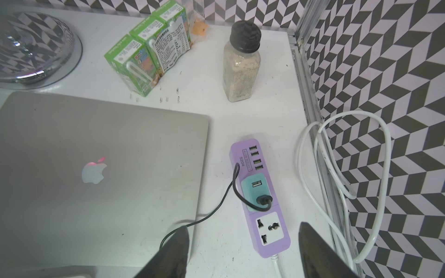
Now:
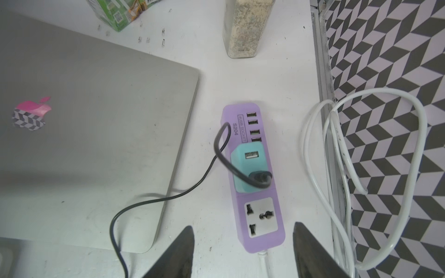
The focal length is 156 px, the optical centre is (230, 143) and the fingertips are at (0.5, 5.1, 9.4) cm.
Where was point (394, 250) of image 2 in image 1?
[385, 243]
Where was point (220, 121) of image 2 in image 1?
[229, 155]
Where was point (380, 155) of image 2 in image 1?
[363, 163]
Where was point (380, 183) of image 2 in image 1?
[366, 187]
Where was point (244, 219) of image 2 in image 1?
[257, 231]
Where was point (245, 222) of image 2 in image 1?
[258, 233]
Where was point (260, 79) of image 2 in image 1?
[256, 114]
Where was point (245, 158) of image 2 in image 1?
[252, 186]
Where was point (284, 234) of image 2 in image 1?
[289, 240]
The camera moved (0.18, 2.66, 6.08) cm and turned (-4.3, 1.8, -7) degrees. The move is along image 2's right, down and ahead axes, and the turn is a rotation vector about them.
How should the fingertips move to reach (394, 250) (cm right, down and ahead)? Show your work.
Match in image 1: (385, 243)
Lens distortion: small
Without the rotation = (385, 243) rotated by (4.3, -1.8, 7) degrees = (357, 241)
Shift in x = 357 - 394 = -37 px
Pixels from centre = 357 - 230 = 127 px
Depth = (focal length · move right - pixels from centre · move ahead) / shift = (156 · 0.18 - 127 · 6.08) / (-37) = (28.08 - 772.16) / (-37) = -744.08 / (-37) = 20.1 cm
Right of the camera ≈ 21.2 cm
Down from the camera ≈ 12.9 cm
Offset = (right, down, depth) - fingertips = (21.2, 12.9, 20.1) - (0.5, 5.1, 9.4) = (20.7, 7.8, 10.7) cm
Is that point where the fingertips would close? no
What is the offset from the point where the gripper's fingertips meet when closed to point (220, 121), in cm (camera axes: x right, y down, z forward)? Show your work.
Match in image 1: (229, 155)
Lens distortion: small, but non-square pixels can throw off triangulation
Depth by eye ≈ 22.9 cm
Right of the camera ≈ -1.6 cm
Down from the camera ≈ -3.0 cm
Offset = (right, down, depth) - fingertips = (-1.6, -3.0, 22.9) - (0.5, 5.1, 9.4) = (-2.1, -8.1, 13.5) cm
Is that point where the fingertips would close? no
